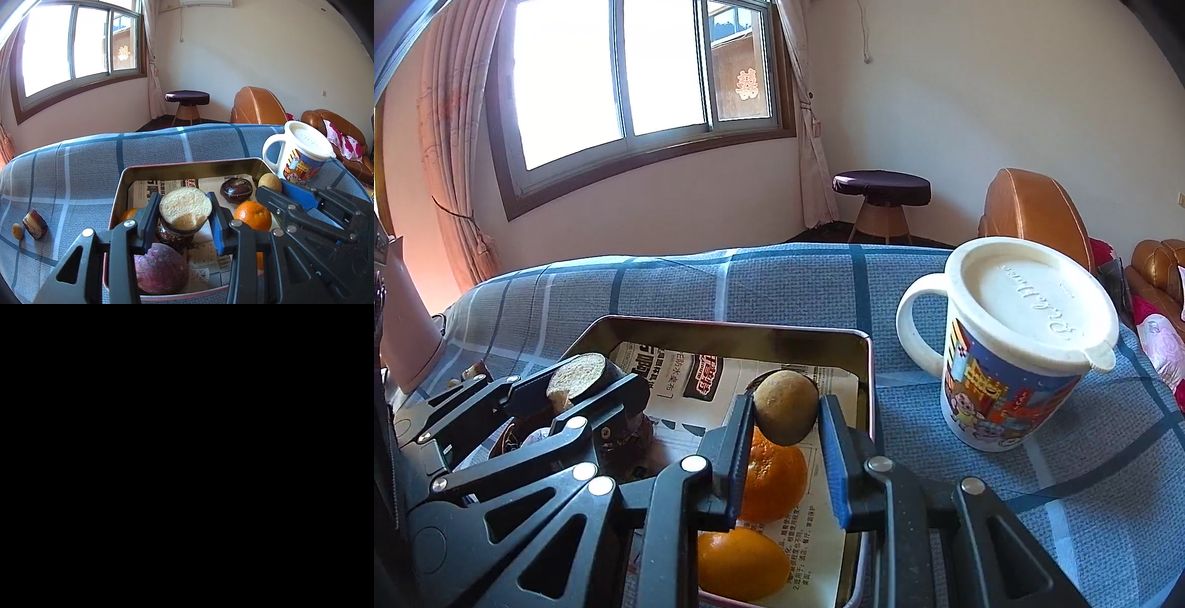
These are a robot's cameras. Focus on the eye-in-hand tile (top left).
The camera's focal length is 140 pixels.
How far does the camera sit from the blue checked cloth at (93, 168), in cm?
19.6

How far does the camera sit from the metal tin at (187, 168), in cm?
19.2

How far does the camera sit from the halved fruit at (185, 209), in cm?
9.4

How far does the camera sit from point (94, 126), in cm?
121.4

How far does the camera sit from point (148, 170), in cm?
18.4

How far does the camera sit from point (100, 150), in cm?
20.3

